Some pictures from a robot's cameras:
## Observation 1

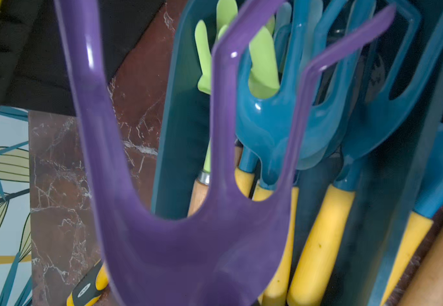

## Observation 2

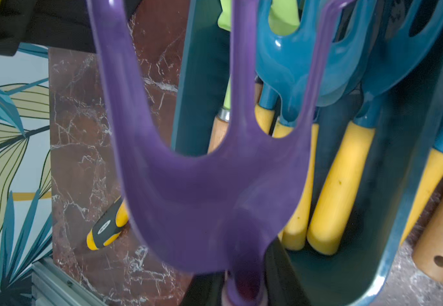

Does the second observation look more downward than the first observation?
yes
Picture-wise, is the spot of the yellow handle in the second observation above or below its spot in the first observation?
above
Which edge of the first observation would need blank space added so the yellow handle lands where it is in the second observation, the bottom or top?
bottom
